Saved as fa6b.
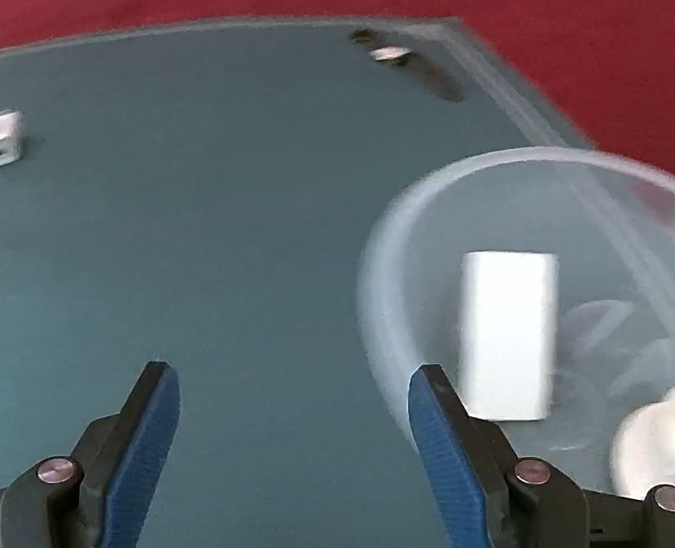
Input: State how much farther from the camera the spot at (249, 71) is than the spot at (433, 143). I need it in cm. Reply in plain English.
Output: 9.1 centimeters farther.
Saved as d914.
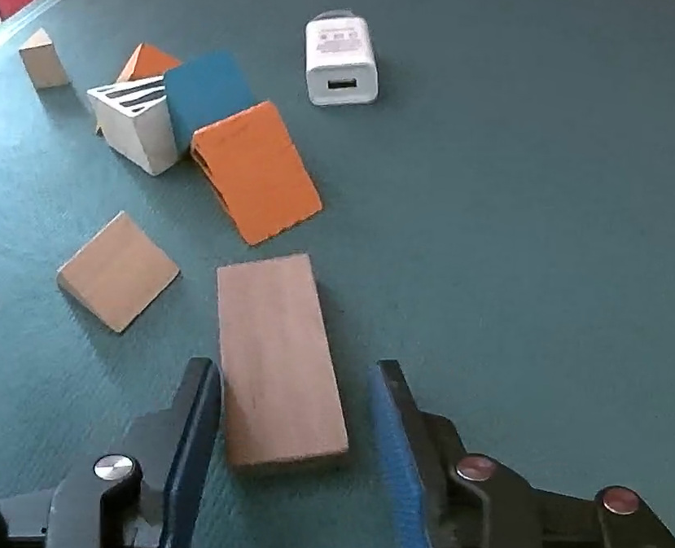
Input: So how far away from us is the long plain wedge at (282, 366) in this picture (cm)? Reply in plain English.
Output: It's about 11.7 centimeters away.
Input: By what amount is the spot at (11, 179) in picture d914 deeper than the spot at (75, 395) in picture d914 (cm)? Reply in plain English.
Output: It's 6.2 centimeters deeper.
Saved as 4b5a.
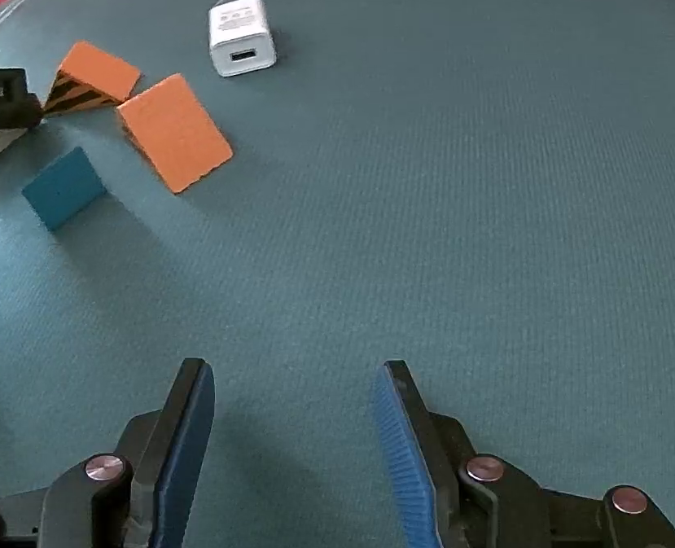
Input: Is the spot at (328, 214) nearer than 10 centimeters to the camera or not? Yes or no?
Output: no
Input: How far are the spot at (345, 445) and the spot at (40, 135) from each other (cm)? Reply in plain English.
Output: It comes to 21.4 centimeters.
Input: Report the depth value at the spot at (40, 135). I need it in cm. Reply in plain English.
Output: 21.8 centimeters or so.
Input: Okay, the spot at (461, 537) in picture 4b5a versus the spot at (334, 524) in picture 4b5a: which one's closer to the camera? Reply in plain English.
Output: the spot at (461, 537) in picture 4b5a
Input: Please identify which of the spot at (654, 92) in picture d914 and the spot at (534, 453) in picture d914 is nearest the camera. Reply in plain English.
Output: Should be the spot at (534, 453) in picture d914.
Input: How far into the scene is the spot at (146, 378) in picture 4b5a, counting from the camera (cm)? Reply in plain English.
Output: I'd estimate 13.6 centimeters.
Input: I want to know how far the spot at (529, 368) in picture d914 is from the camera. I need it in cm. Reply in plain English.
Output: I'd say 12.9 centimeters.
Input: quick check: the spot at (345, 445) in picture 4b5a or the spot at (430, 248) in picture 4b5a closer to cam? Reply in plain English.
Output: The nearer one is the spot at (345, 445) in picture 4b5a.
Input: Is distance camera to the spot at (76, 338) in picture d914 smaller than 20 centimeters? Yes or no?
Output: yes
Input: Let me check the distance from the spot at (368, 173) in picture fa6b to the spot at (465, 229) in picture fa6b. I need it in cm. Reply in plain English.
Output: It comes to 8.1 centimeters.
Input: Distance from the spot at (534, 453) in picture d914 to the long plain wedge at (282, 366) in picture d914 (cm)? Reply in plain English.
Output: Approximately 6.8 centimeters.
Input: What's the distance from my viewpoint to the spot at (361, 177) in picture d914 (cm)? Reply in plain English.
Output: Looks like 17.7 centimeters.
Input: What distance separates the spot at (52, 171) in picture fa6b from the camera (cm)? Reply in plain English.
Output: 28.7 centimeters, roughly.
